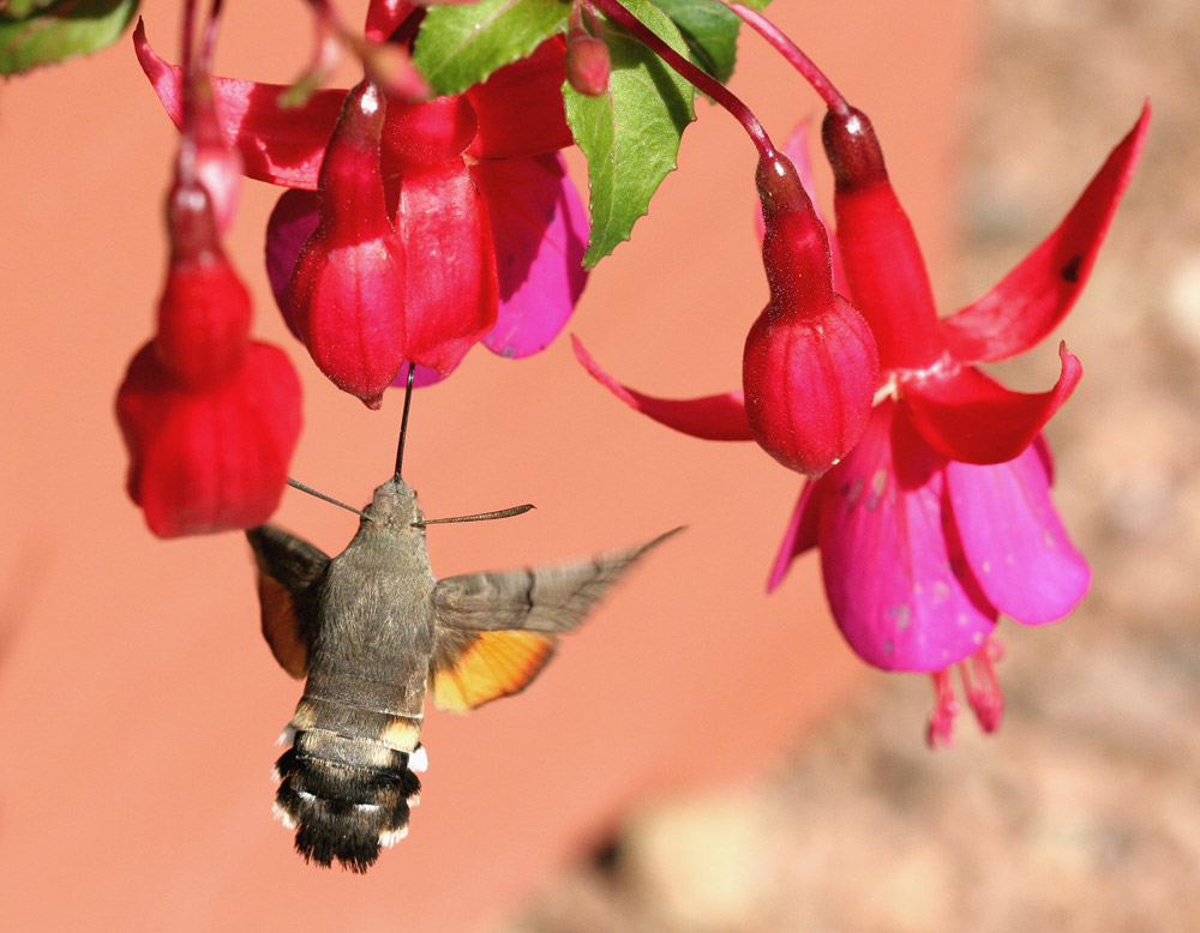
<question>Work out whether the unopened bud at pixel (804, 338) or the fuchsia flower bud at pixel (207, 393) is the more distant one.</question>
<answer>unopened bud</answer>
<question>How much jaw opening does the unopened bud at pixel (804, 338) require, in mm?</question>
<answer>10</answer>
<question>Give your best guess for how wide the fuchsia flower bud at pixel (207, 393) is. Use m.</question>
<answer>0.012</answer>
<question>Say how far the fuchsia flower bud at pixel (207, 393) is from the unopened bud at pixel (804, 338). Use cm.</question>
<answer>5.1</answer>
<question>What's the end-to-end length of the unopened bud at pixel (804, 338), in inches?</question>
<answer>1.0</answer>
